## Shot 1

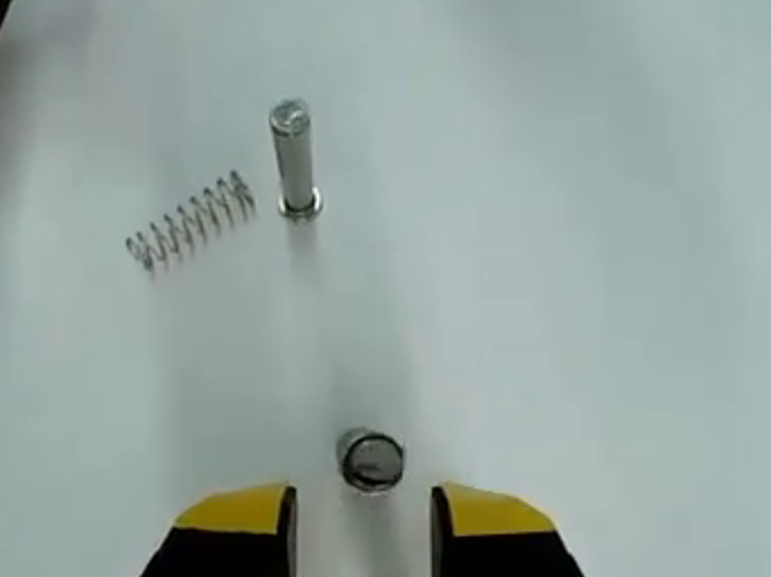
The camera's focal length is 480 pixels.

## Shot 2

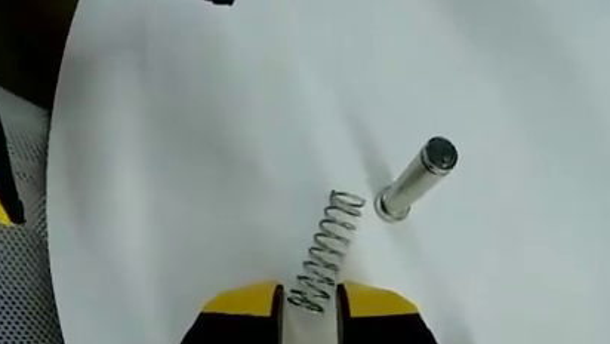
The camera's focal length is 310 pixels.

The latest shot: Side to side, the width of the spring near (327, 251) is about 1.6 cm.
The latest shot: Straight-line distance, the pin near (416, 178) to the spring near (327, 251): 5.5 cm.
